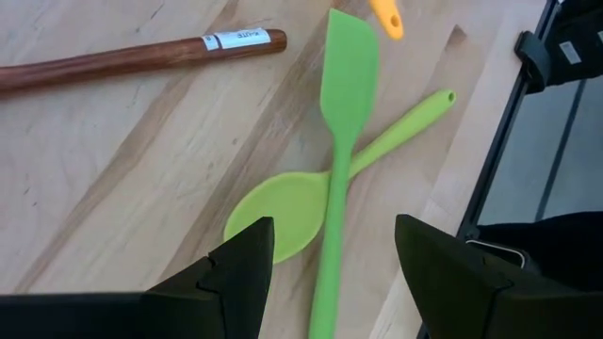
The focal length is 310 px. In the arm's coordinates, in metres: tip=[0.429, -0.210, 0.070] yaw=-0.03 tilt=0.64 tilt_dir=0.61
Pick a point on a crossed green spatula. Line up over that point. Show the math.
Crossed green spatula: at (336, 169)
Going straight down, the gripper lands at: (273, 212)
Error right in the picture ≈ 0.036 m
Error up in the picture ≈ 0.022 m
Picture right, in the arm's axes = (cos(yaw), sin(yaw)) = (cos(-0.03), sin(-0.03)) = (1.000, -0.030)
Picture up, in the arm's axes = (-sin(yaw), cos(yaw)) = (0.030, 1.000)
Move = error right × picture right + error up × picture up = 0.036 × (1.000, -0.030) + 0.022 × (0.030, 1.000) = (0.037, 0.021) m
Goal = tip + move = (0.429, -0.210) + (0.037, 0.021) = (0.466, -0.189) m
Distance to move = √(0.037² + 0.021²) = 0.043 m
Lined up before the move (within 0.02 m)? 0.043 ≥ 0.02, so no
